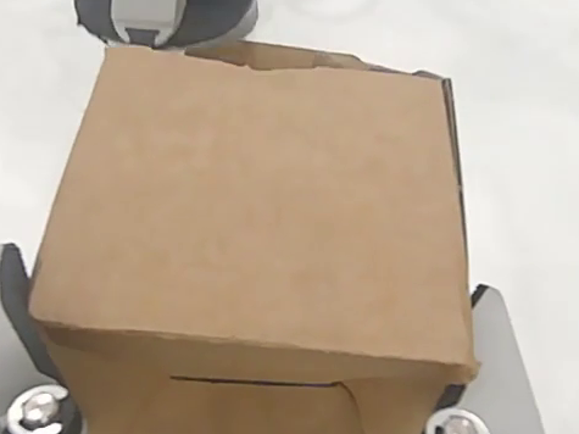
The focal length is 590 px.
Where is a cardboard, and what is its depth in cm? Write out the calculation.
Location: (249, 296)
Endpoints: (42, 244), (467, 282)
Size in the image = √((467 - 42)² + (282 - 244)²) = 427 px
Physical size ≈ 7.9 cm
Depth = focal length · physical size / size in the image = 590 · 7.9 / 427 = 10.9 cm
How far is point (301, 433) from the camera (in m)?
0.135
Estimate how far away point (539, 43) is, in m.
0.323
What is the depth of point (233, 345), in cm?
10.0
